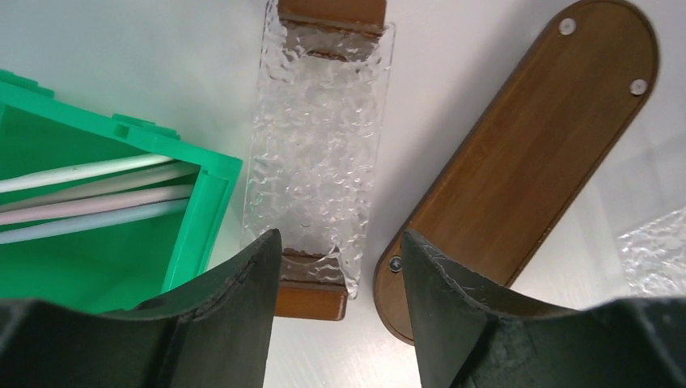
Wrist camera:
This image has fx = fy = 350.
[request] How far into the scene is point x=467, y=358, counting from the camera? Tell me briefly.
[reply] About 6.7 centimetres.
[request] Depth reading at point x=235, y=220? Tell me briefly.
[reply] Estimated at 27.0 centimetres.
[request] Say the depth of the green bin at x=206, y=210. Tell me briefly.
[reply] That's 23.2 centimetres.
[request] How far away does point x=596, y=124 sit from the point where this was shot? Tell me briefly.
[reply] It's about 26.7 centimetres away.
